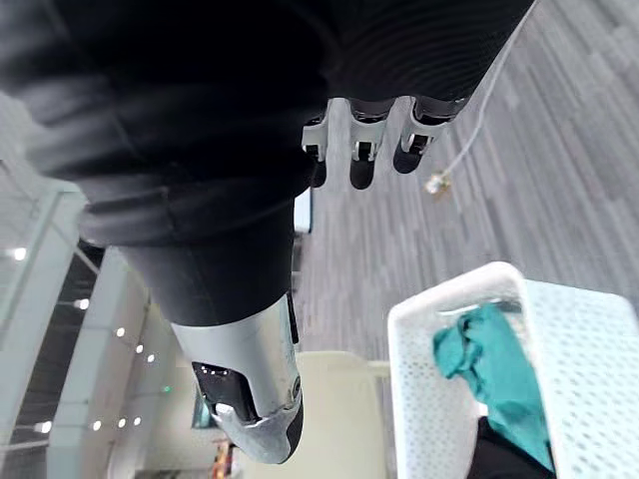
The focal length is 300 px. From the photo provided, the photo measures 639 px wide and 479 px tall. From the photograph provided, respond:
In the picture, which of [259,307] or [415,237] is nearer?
[259,307]

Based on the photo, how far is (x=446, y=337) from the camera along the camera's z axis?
377 mm

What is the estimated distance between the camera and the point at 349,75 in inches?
2.44

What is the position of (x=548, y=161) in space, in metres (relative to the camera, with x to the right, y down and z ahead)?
(0.621, -0.230, 0.781)

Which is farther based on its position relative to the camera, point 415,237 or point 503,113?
point 415,237

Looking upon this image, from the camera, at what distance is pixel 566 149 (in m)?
0.739

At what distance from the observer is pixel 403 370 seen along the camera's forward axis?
0.399 meters

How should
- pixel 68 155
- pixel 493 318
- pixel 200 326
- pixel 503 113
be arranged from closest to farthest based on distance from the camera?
pixel 68 155 → pixel 200 326 → pixel 493 318 → pixel 503 113

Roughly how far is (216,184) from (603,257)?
0.869 meters

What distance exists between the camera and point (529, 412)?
289 millimetres

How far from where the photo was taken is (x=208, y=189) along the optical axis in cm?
4.7

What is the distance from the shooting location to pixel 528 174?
83.2cm

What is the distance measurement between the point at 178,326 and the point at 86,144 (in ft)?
0.134

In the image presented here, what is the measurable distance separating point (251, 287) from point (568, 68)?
1071 millimetres

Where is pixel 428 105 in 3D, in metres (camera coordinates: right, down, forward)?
(0.045, -0.055, 0.114)

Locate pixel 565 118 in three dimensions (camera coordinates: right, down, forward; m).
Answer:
(0.641, -0.329, 0.748)

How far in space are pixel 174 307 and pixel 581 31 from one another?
3.648 feet

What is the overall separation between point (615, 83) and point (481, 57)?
916 millimetres

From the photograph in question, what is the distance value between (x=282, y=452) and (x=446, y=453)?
1.186 ft

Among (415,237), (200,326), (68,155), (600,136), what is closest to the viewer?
(68,155)

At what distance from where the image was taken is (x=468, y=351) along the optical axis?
0.340m

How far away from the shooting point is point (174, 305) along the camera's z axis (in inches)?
2.39

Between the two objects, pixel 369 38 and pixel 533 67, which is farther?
pixel 533 67
